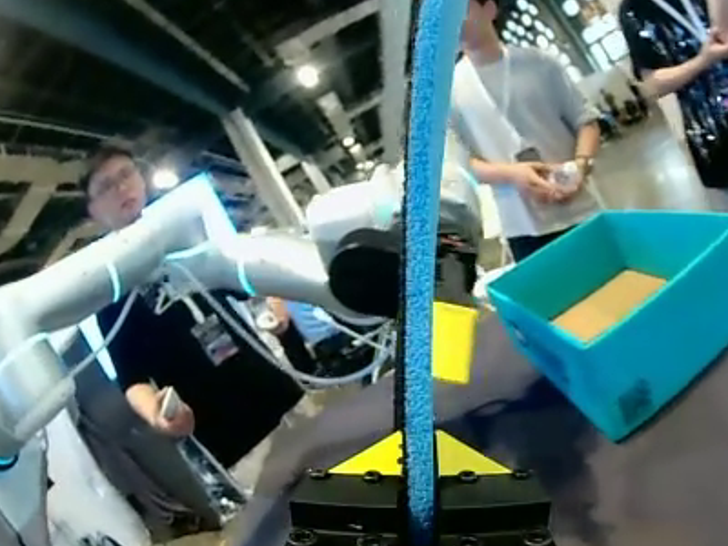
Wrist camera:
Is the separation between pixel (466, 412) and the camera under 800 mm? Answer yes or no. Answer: yes
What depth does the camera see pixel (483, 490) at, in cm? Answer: Estimated at 7.2 cm.
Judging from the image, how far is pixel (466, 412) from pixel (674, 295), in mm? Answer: It's about 383 mm.
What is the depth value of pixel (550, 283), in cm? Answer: About 66.4 cm from the camera.
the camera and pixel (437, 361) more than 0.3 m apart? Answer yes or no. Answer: no
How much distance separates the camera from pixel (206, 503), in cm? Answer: It's 216.9 cm away.
